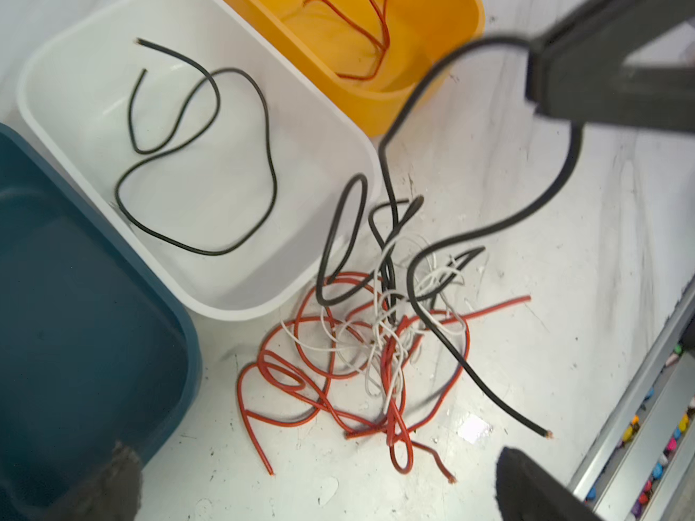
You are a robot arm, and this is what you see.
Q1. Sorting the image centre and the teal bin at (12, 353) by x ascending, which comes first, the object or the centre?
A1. The object

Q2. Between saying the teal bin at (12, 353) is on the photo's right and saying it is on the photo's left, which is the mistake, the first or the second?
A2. The first

